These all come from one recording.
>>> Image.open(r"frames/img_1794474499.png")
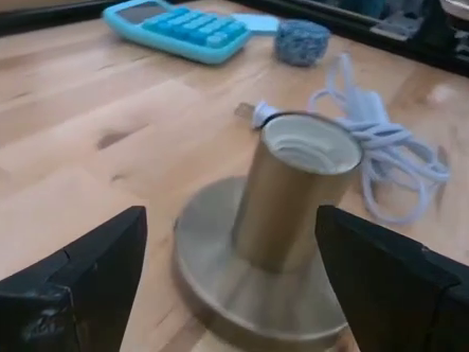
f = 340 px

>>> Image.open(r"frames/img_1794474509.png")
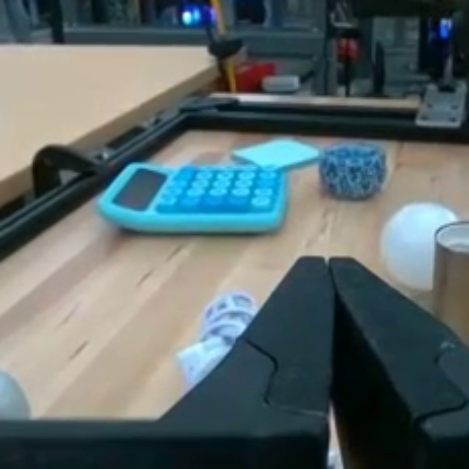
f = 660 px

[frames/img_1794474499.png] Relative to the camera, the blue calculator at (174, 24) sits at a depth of 15 inches.
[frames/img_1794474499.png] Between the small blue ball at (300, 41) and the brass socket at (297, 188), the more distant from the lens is the small blue ball.
